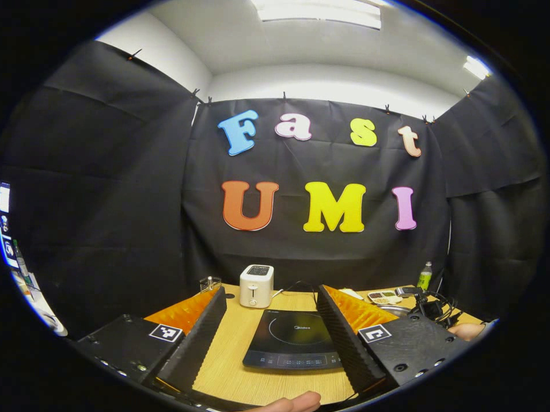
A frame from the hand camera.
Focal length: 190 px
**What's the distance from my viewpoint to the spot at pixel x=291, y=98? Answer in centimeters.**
About 111.3 centimeters.

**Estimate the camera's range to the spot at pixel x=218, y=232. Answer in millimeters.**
Roughly 999 millimeters from the viewpoint.

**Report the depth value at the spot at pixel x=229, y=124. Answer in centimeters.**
About 109.5 centimeters from the camera.

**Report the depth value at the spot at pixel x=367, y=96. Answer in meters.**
Roughly 1.206 meters from the viewpoint.

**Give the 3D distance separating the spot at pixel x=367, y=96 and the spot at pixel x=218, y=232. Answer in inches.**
Roughly 67.7 inches in a straight line.

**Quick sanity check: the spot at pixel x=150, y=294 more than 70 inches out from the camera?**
No

